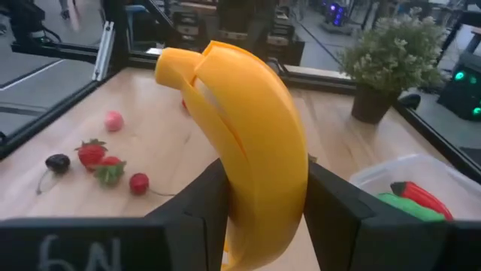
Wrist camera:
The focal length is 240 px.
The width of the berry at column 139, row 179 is 0.9 in.
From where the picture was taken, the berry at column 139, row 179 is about 11.9 in away.
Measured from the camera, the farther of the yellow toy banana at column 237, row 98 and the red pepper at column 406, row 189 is the red pepper.
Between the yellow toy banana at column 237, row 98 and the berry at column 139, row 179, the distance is 10.7 in.
